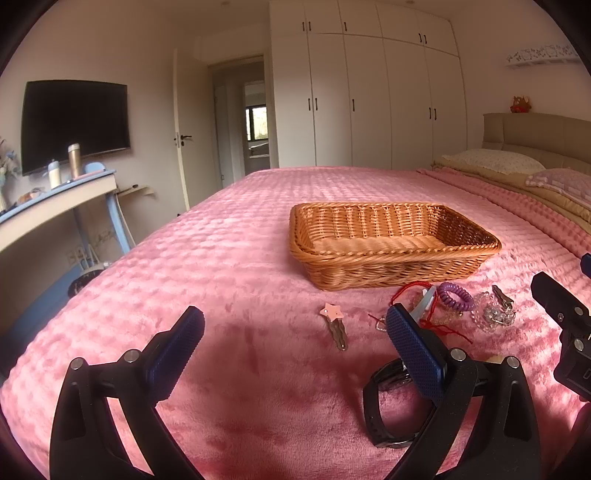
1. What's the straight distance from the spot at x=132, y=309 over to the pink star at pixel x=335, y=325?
~24.4 centimetres.
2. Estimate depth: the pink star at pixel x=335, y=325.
~20.4 centimetres.
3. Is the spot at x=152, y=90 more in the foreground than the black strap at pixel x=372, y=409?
No.
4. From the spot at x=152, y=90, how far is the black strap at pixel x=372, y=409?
~238.4 centimetres.
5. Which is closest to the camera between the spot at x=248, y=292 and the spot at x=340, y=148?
The spot at x=248, y=292.
